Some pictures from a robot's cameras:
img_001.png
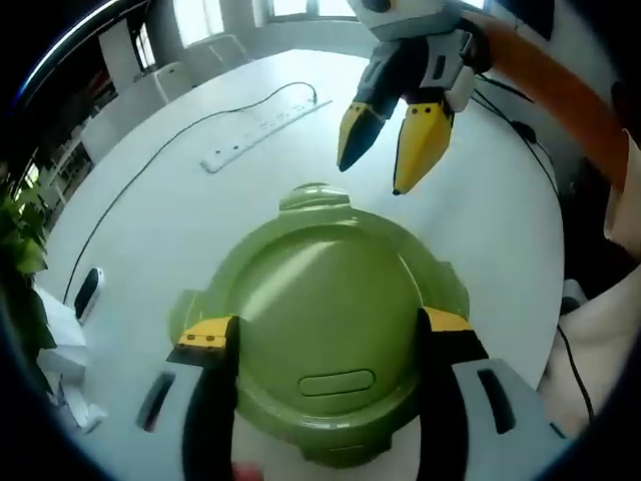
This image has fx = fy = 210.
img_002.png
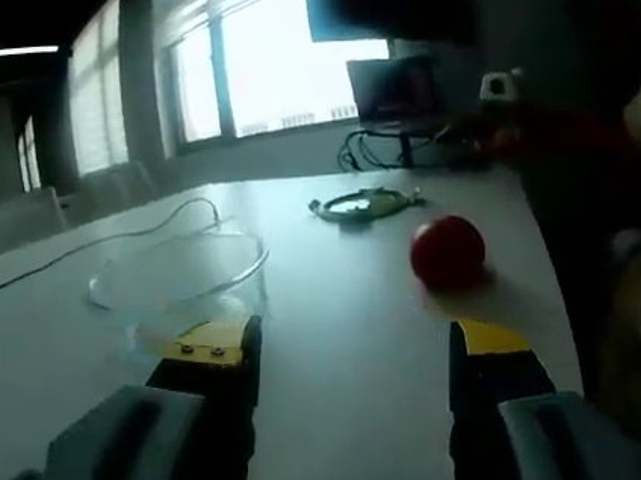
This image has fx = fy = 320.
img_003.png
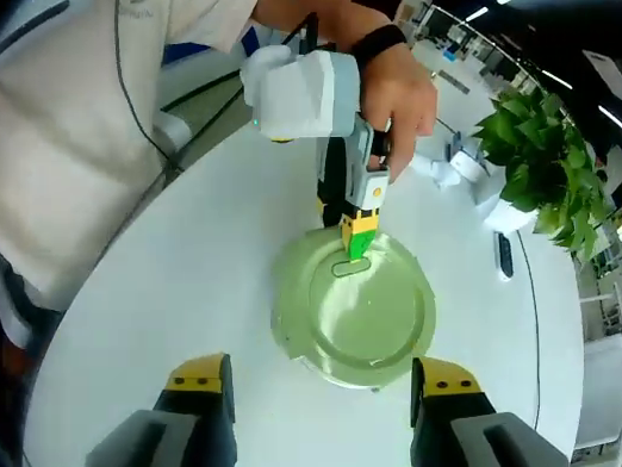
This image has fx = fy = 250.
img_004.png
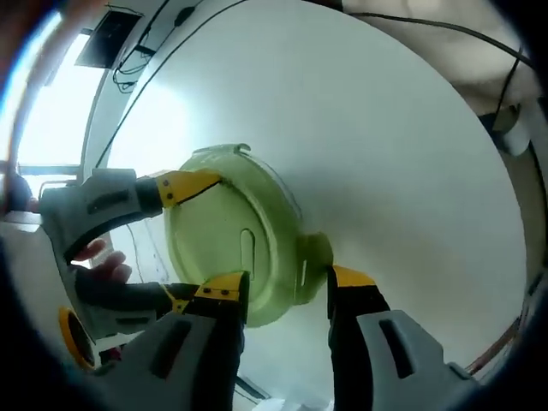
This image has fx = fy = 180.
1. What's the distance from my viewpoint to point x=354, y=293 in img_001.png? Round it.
12 centimetres, roughly.
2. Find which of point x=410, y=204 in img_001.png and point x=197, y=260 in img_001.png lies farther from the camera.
I think point x=410, y=204 in img_001.png.
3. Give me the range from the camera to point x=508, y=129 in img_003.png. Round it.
Roughly 30 centimetres.
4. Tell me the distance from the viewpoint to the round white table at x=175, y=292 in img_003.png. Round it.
Around 25 centimetres.
